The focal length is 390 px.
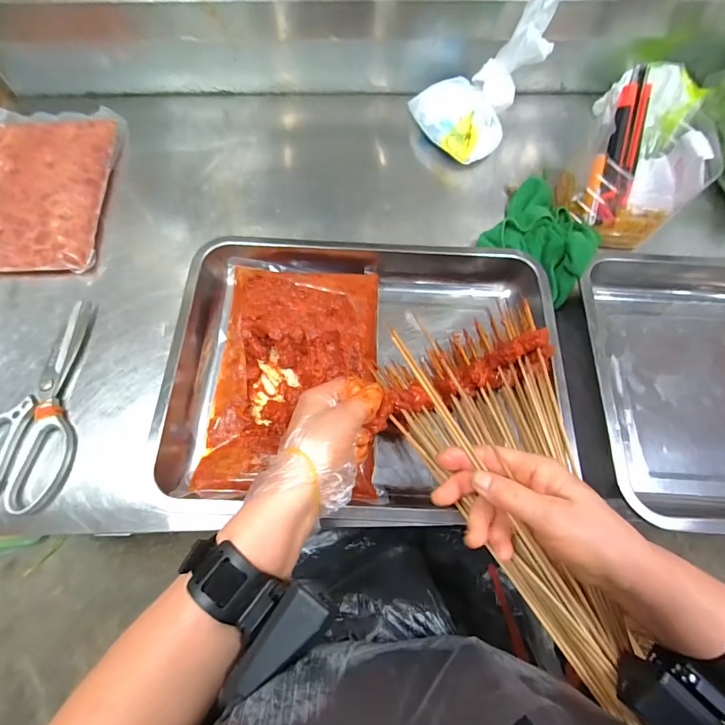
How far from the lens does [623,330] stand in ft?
1.515

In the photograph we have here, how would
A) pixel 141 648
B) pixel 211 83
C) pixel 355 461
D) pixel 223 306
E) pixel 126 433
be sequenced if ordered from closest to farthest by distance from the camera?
pixel 141 648 < pixel 355 461 < pixel 126 433 < pixel 223 306 < pixel 211 83

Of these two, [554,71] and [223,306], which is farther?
[554,71]

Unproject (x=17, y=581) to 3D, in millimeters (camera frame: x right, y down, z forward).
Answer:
(-909, 575, 1036)

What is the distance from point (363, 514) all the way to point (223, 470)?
14.1 centimetres

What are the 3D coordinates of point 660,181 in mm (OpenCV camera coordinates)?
(364, -221, 479)

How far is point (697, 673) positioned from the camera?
0.239m

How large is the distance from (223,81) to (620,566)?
730 millimetres

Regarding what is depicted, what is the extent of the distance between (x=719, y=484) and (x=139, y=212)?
2.418 feet

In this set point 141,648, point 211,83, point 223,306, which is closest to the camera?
point 141,648

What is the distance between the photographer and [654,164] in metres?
0.489

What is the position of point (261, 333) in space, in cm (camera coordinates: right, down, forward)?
(-10.9, -3.2, 42.6)

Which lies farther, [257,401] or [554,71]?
[554,71]

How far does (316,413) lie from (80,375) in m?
0.303

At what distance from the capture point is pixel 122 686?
0.220 m

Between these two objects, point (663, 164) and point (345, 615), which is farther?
point (663, 164)

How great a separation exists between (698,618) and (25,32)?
36.45 inches

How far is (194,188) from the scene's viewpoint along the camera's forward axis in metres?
0.520

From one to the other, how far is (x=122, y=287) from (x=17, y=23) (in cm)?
38.9

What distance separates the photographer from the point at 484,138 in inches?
20.73

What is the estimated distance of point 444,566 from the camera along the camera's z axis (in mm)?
451

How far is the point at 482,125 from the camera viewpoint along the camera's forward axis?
52.2 cm

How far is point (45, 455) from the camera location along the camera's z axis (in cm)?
39.5
